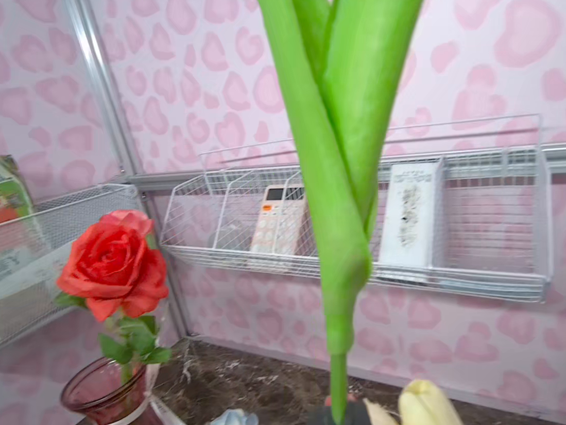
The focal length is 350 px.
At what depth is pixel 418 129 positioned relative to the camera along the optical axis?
500 millimetres

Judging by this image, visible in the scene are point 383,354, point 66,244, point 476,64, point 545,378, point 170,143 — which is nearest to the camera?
point 476,64

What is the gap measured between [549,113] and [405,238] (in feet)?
0.779

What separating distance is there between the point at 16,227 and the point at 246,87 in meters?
0.444

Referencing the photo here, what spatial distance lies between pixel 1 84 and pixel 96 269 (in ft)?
1.830

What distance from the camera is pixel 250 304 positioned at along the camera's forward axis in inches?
32.01

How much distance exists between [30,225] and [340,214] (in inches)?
28.93

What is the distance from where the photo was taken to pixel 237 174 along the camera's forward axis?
65.6cm

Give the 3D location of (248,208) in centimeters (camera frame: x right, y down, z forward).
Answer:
(-6.4, -0.6, 71.7)

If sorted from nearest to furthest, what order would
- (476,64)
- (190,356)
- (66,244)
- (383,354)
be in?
(476,64), (383,354), (66,244), (190,356)

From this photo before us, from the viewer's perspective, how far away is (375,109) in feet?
0.232

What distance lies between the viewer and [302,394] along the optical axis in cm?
64.5

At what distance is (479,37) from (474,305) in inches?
14.44

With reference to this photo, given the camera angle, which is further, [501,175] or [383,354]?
[383,354]

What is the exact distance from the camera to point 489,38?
0.423 meters

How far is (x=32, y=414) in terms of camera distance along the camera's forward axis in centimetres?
72.6

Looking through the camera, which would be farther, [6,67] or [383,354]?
[6,67]

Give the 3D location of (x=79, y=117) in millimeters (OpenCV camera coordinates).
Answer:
(-418, -182, 799)

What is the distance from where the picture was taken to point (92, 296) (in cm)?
32.7

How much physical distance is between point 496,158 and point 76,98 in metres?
0.806

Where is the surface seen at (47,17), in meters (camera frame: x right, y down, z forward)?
(-0.448, -0.350, 0.755)

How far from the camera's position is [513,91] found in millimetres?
420

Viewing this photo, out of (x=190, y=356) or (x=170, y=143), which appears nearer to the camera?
(x=170, y=143)
